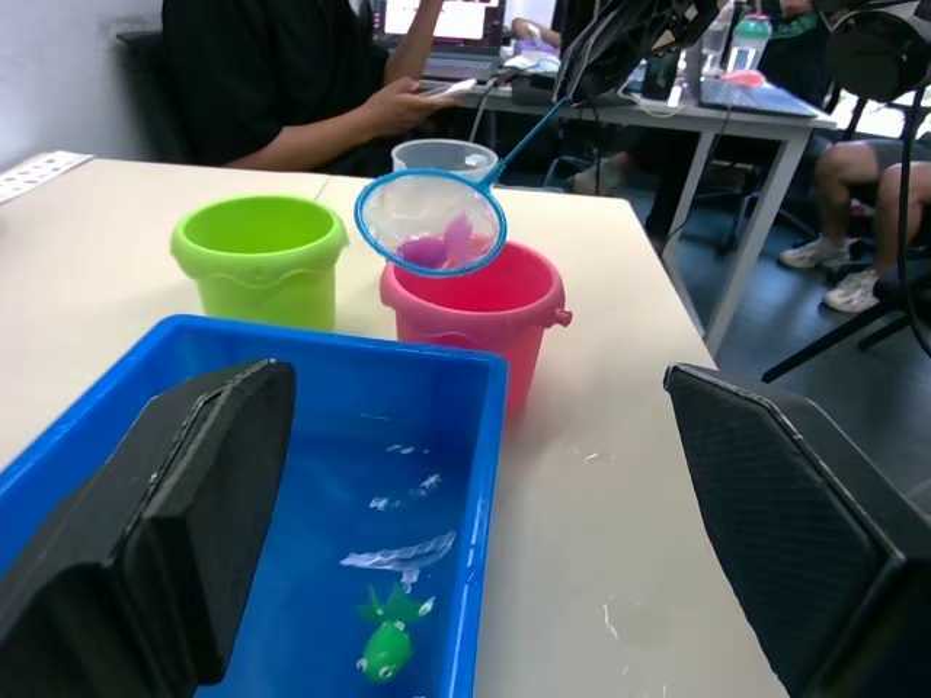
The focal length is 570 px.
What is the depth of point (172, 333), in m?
0.322
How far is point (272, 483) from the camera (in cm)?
8.8
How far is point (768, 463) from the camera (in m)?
0.072
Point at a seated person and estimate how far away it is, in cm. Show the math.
Location: (293, 73)
Edges: (173, 87), (416, 87)
Size in the image = 416 - 173 = 243 px
True size ≈ 39.2 cm
Depth = focal length · true size / size in the image = 570 · 39.2 / 243 = 92.0 cm
